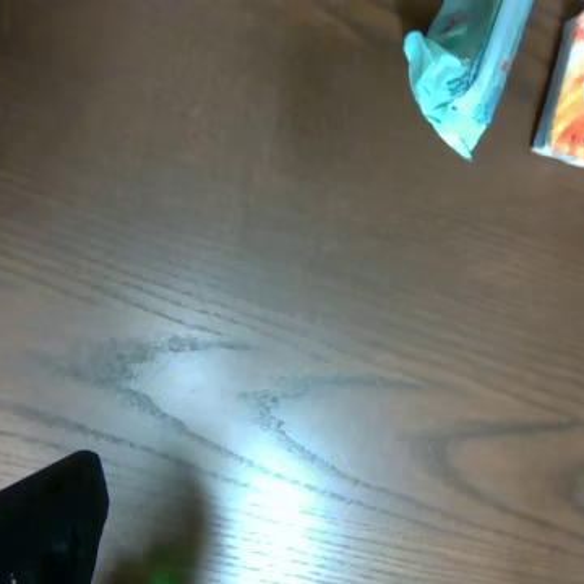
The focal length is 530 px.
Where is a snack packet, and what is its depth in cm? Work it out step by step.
Position in the image: (459, 57)
Edges: (404, 45), (505, 81)
Span in the image = sqrt((505 - 404)^2 + (81 - 45)^2) = 107 px
Physical span: about 5.5 cm
Distance = focal length * physical span / span in the image = 530 * 5.5 / 107 = 27.2 cm
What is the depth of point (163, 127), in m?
0.284
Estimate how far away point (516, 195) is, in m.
0.314
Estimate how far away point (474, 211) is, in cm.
31.3
